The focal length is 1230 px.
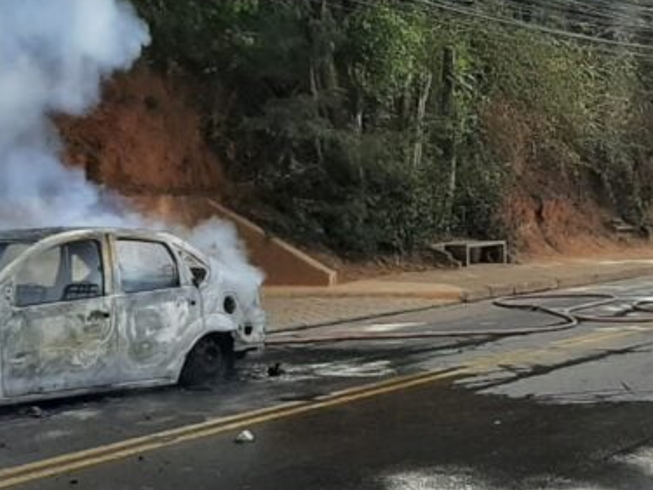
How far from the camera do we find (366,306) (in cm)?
1853

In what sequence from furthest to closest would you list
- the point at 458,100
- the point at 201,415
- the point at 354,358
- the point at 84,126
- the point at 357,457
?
the point at 458,100, the point at 84,126, the point at 354,358, the point at 201,415, the point at 357,457

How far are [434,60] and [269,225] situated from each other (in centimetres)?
562

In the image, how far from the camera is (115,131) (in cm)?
2174

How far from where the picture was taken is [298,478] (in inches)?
280

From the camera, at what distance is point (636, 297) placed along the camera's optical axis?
62.5 feet

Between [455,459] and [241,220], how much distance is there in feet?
46.6

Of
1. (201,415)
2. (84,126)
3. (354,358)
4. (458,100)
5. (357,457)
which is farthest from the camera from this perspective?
(458,100)

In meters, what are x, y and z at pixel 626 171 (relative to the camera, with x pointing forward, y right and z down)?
(33.29, 8.21, -2.01)

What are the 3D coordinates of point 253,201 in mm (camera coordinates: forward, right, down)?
(22599, -1324, -794)

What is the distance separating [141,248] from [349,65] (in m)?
13.5

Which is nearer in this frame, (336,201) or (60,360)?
(60,360)

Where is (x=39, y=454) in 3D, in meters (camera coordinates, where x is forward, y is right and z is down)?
(7.86, -1.79, 1.30)

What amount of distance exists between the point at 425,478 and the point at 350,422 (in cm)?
181

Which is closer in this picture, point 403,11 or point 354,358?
point 354,358

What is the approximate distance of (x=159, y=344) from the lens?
33.1 feet

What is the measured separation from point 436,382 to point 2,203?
211 inches

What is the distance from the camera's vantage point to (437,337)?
14.4 metres

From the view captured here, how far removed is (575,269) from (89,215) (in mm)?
14037

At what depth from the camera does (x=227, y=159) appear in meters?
23.2

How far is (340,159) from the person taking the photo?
22760 millimetres

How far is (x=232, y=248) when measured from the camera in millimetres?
18129

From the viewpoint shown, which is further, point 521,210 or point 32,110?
point 521,210
